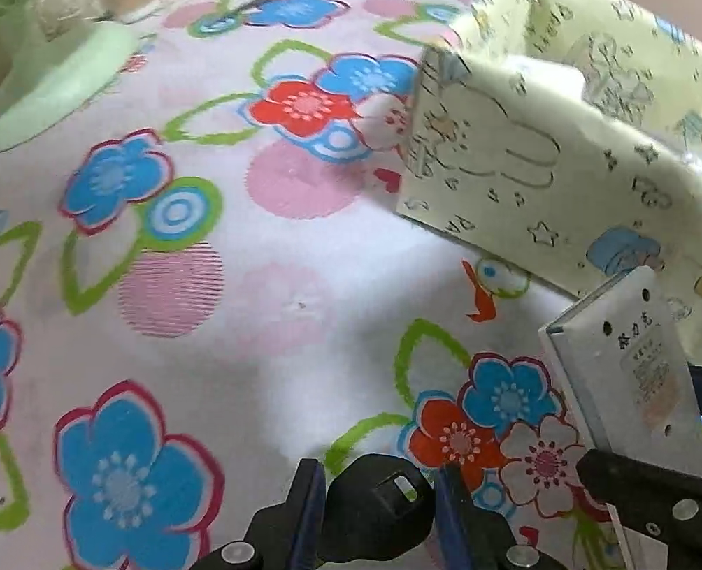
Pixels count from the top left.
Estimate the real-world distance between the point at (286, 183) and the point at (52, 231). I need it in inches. 5.8 inches
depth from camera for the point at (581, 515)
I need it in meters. 0.140 meters
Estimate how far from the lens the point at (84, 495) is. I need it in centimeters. 14.6 centimeters
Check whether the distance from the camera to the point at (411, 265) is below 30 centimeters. yes
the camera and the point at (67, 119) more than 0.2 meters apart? yes
